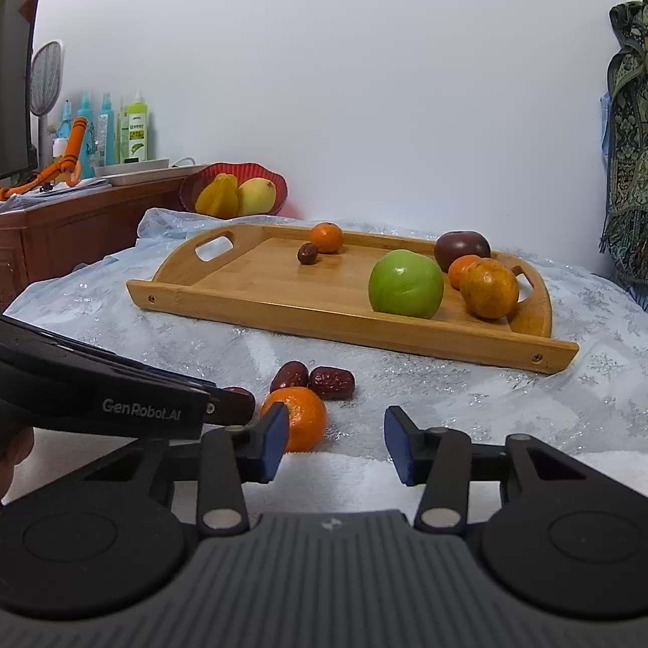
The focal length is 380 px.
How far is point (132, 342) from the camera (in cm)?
27.4
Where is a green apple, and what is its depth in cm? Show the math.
Position in the image: (406, 285)
Edges: (369, 277), (443, 288)
Apparent size = √((443 - 369)² + (288 - 277)²) = 75 px
Physical size ≈ 5.6 cm
Distance = focal length × physical size / apparent size = 380 × 5.6 / 75 = 28.4 cm
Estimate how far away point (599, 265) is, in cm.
70.2
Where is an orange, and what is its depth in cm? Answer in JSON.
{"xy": [300, 418], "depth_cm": 18.6}
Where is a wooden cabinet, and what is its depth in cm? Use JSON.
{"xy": [61, 237], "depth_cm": 45.0}
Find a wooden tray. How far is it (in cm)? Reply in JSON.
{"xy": [288, 322], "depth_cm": 28.4}
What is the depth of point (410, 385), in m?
0.24
